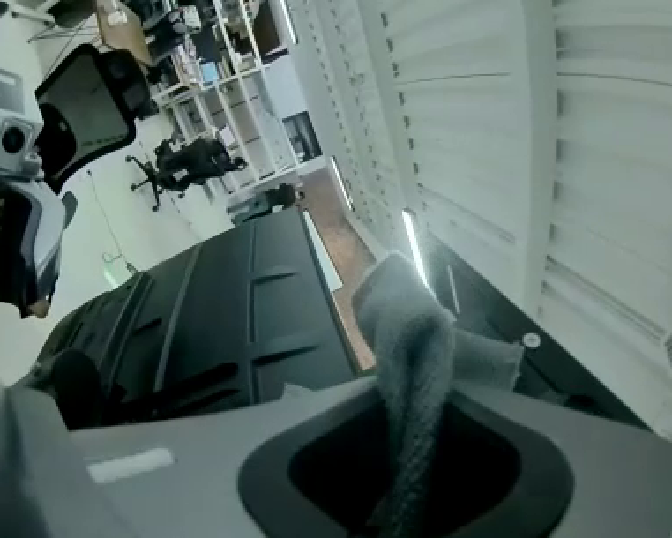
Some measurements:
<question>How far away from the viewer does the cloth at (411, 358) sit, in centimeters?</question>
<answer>8.8 centimeters</answer>
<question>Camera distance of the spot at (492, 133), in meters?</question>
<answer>1.305 meters</answer>
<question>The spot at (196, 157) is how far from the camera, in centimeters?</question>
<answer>277.9 centimeters</answer>
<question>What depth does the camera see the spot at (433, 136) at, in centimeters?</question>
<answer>201.8 centimeters</answer>
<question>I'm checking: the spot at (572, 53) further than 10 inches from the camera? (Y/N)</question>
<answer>Y</answer>
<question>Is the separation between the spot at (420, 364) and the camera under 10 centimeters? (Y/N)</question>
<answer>Y</answer>
